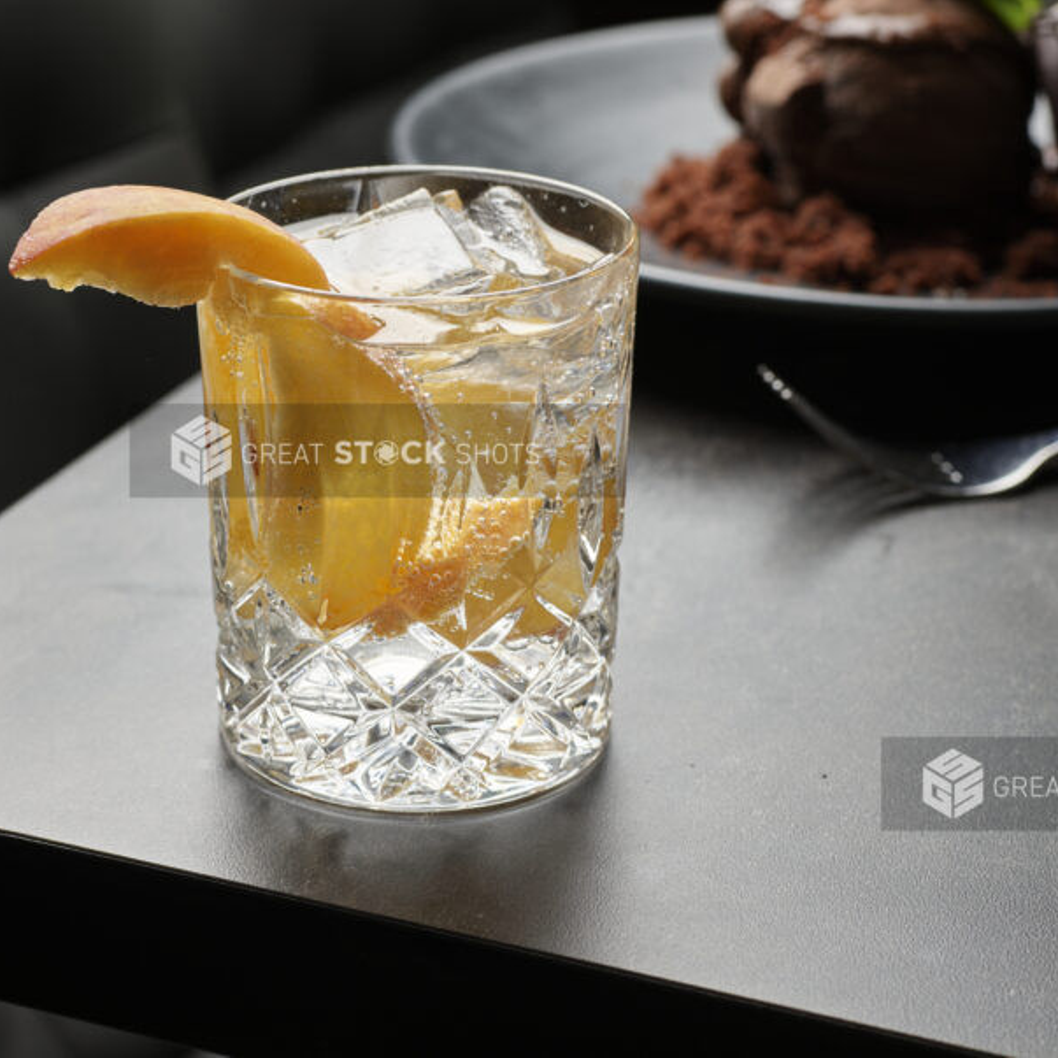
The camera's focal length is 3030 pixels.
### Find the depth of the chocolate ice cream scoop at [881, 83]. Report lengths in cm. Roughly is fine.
Looks like 72 cm.

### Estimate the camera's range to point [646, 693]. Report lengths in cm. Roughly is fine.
The camera is 56 cm from point [646, 693].

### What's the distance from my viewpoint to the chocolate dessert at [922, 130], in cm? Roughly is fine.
72 cm from the camera.

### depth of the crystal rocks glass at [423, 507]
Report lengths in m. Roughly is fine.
0.53 m, roughly.

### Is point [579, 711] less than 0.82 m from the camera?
Yes

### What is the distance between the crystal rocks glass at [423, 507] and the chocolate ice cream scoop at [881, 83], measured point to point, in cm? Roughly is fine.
It's about 24 cm.

